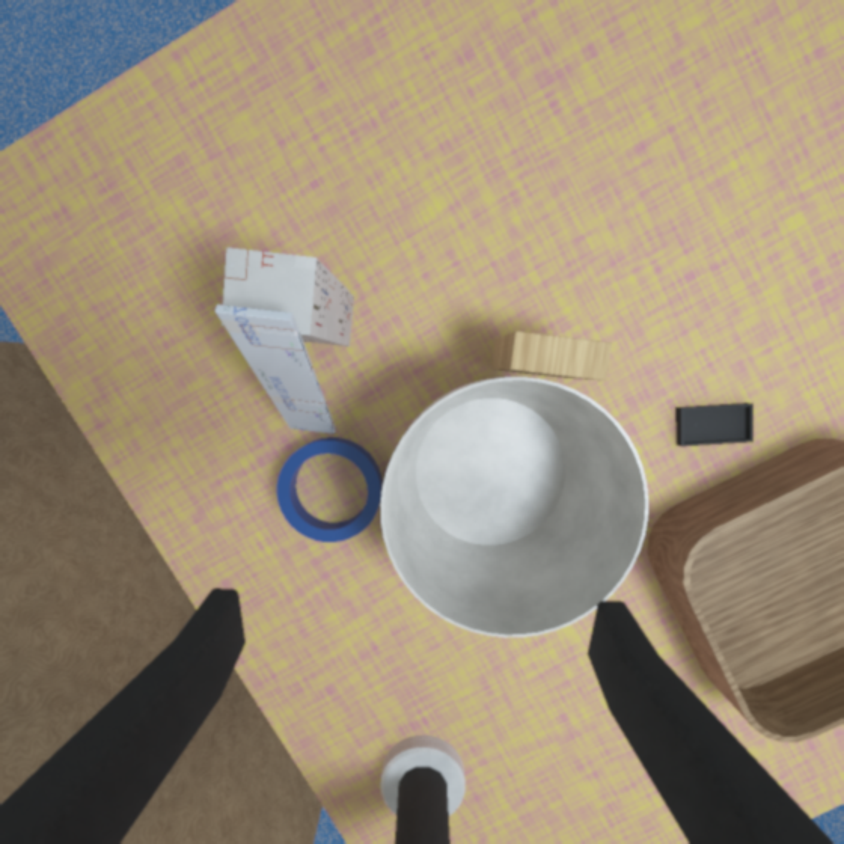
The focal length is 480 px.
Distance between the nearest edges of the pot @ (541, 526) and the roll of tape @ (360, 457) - 24 mm
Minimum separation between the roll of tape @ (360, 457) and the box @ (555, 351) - 148 mm
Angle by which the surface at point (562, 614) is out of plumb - 1 deg
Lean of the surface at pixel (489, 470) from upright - 90 deg
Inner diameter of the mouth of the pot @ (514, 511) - 193 mm
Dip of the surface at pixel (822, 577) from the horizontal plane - 0 deg
